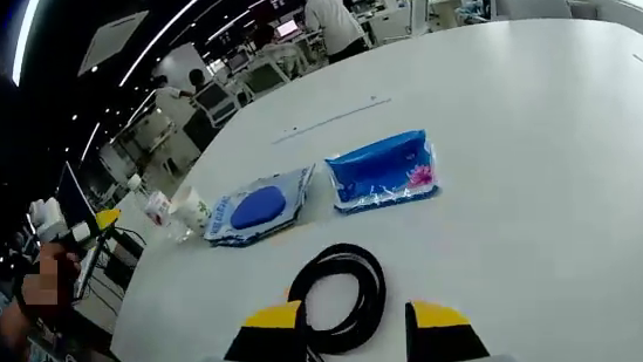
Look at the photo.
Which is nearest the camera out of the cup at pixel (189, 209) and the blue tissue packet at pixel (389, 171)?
blue tissue packet
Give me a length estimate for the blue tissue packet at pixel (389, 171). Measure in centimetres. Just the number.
12.9
